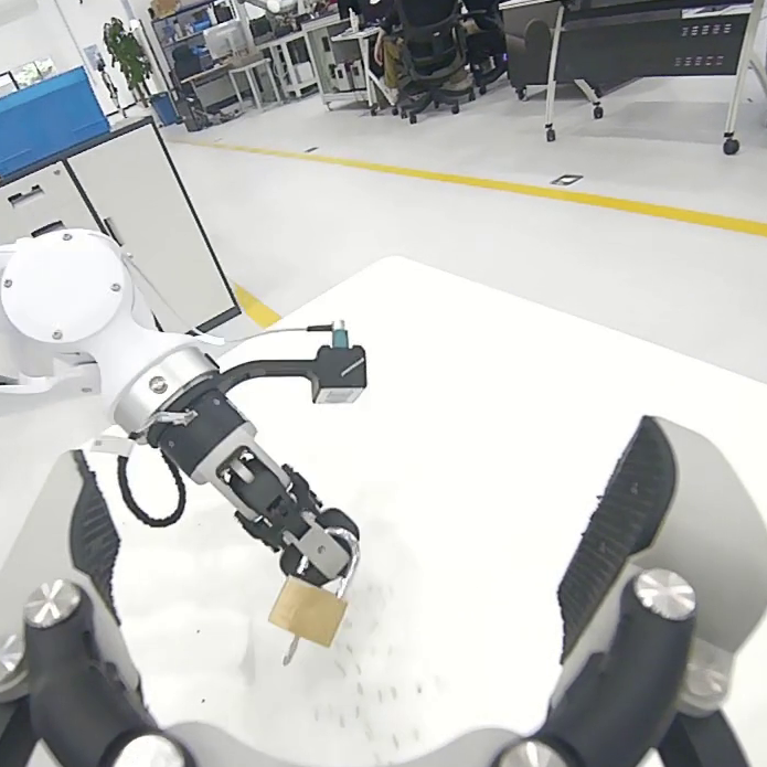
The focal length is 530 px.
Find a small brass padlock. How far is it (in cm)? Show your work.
Position in the image: (304, 609)
Endpoints: (285, 583), (345, 610)
Size in the image = √((345 - 285)² + (610 - 583)²) = 66 px
Actual size ≈ 4.3 cm
Distance = focal length · actual size / size in the image = 530 · 4.3 / 66 = 34.5 cm
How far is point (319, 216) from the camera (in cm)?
352.8
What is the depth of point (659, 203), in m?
2.194
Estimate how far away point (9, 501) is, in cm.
215.3
